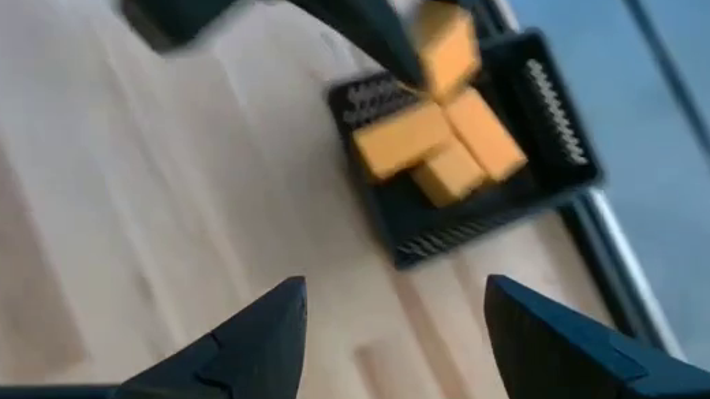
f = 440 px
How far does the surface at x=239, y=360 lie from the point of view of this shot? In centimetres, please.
6.5
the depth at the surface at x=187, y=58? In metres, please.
0.295
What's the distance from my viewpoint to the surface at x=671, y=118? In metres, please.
1.538
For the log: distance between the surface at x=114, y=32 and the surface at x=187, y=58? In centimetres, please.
4.7
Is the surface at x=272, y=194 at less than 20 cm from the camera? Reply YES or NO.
NO
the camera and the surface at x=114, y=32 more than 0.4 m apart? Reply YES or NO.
NO
